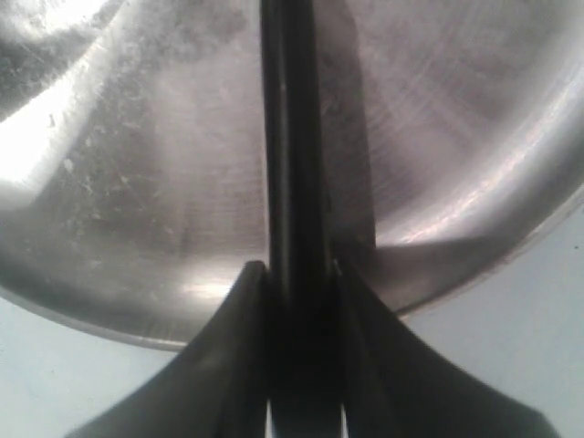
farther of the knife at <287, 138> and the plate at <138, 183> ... plate
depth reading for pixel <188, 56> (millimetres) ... 126
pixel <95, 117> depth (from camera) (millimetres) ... 132
